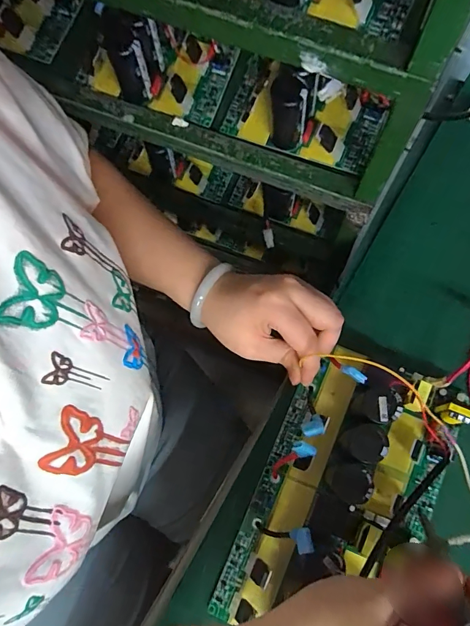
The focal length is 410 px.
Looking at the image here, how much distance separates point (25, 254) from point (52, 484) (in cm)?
13.2

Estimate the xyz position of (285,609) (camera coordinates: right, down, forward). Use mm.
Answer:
(28, 165, 203)

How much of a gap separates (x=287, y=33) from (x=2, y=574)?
13.91 inches

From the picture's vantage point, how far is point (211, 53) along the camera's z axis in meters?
0.420

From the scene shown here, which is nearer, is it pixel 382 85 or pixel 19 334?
pixel 19 334

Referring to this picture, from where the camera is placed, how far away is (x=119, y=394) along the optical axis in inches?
10.53

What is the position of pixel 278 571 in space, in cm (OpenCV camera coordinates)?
(3.4, 20.3, 29.1)

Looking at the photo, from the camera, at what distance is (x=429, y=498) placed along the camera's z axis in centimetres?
30.6

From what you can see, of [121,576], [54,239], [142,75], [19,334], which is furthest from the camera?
[121,576]

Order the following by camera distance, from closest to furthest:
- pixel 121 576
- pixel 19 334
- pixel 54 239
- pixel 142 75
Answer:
pixel 19 334 → pixel 54 239 → pixel 142 75 → pixel 121 576

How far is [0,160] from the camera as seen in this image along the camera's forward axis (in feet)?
0.745

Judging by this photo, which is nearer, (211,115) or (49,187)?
(49,187)

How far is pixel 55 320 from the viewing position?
23.5cm

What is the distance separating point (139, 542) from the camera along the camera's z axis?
0.517 metres

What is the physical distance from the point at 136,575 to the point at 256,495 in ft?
0.932

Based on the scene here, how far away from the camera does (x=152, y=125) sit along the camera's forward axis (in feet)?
1.313

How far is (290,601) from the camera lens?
206 mm

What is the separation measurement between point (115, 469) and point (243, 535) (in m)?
0.122

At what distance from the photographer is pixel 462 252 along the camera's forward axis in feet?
1.273

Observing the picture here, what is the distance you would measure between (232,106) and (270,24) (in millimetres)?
135

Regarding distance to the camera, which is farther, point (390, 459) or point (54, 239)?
point (390, 459)

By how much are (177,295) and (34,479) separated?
0.187 metres

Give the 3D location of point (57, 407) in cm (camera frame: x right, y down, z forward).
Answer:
(-10.3, 5.6, 23.6)
